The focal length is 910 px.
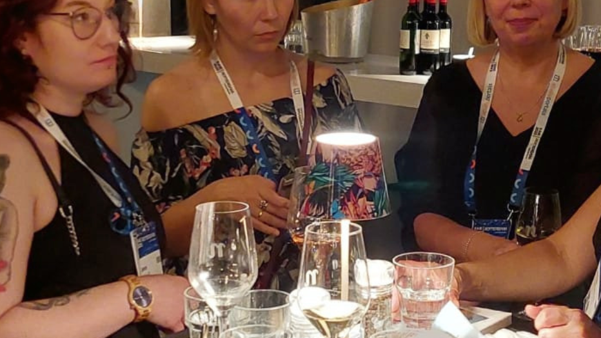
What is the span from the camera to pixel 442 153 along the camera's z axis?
2561mm

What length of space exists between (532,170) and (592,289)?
0.61 metres

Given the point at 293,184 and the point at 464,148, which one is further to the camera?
the point at 464,148

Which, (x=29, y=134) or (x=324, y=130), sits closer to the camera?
(x=29, y=134)

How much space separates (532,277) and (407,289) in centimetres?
49

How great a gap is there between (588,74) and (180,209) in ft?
3.81

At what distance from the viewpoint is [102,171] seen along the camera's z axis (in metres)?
1.81

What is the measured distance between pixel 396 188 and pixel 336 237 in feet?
4.42

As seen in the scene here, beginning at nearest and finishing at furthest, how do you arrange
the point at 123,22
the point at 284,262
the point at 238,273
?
1. the point at 238,273
2. the point at 123,22
3. the point at 284,262

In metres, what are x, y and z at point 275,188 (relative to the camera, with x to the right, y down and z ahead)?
(-0.06, 0.05, 2.24)

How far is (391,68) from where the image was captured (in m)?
3.56

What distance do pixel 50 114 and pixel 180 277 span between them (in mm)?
405

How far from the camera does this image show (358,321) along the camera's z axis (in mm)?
1390

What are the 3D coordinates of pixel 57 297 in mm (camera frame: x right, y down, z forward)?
(-425, 226, 1633)

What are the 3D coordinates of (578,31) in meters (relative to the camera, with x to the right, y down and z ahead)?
(0.91, -0.45, 2.91)

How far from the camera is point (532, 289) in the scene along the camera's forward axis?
193 centimetres

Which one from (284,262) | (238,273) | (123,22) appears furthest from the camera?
(284,262)

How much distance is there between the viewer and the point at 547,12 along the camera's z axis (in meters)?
2.42

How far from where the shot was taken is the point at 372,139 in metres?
1.57

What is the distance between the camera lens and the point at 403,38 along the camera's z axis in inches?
133

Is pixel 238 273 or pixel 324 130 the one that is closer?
pixel 238 273

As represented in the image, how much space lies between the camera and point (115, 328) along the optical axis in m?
1.64

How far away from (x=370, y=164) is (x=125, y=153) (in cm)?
301
